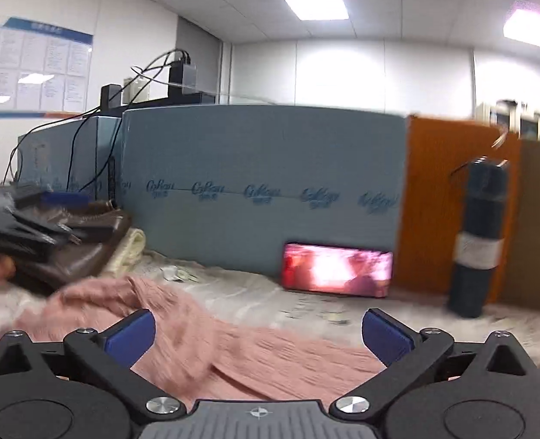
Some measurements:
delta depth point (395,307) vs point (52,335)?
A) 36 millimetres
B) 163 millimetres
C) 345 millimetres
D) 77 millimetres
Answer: B
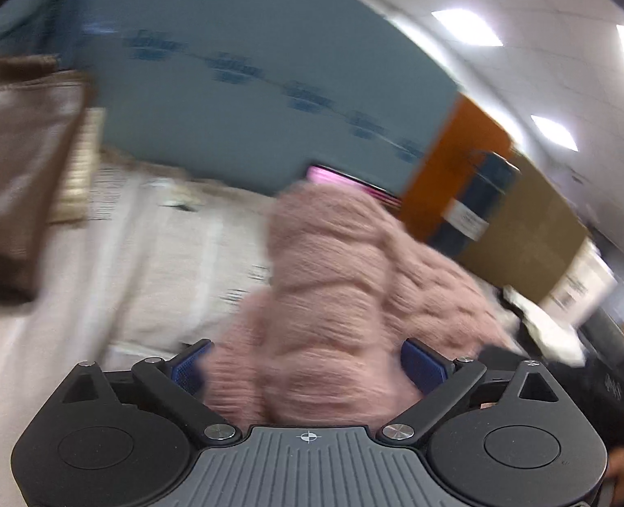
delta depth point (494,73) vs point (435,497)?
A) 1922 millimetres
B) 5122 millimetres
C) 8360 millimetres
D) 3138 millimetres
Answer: D
